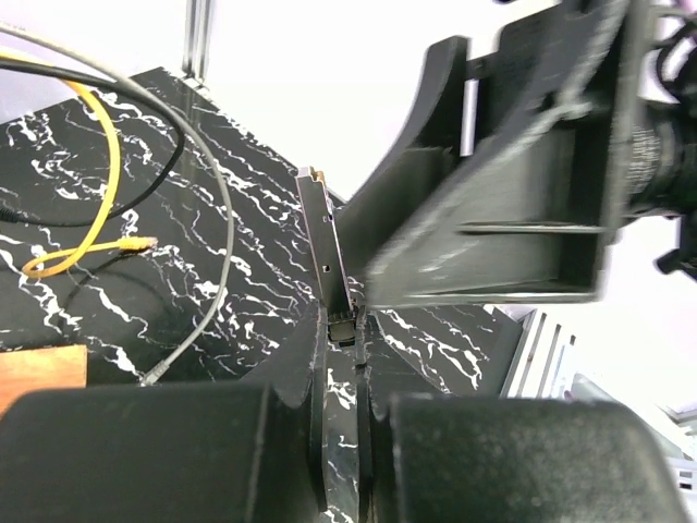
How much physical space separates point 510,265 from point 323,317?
65mm

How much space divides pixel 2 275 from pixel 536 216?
52.7 centimetres

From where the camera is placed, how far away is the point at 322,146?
2.351 ft

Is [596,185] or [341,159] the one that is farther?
[341,159]

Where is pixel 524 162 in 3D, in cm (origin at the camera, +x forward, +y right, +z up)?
(13.8, 5.7, 3.3)

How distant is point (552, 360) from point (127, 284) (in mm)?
609

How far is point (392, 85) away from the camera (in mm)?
594

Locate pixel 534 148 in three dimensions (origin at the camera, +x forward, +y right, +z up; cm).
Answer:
(13.8, 6.0, 3.8)

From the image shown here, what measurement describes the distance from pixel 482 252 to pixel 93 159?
0.59m

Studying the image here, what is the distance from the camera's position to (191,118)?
2.192ft

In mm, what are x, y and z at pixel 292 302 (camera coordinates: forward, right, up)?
(551, -75, -48)

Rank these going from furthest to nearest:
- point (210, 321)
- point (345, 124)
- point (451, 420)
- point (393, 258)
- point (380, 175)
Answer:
point (345, 124) > point (210, 321) > point (380, 175) > point (393, 258) > point (451, 420)

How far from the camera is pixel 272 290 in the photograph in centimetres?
55.1

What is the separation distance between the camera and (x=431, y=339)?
0.60 meters

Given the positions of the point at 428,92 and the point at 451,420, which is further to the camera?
the point at 428,92

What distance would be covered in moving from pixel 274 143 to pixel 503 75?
575mm

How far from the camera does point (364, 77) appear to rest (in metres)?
0.61

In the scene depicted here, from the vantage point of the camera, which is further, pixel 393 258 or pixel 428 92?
pixel 428 92

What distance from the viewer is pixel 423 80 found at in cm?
19.3

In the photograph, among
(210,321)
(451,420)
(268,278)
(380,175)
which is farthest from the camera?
(268,278)

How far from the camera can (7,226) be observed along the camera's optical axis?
47.5cm

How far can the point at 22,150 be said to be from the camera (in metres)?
0.53

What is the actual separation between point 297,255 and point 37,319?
1.002 feet
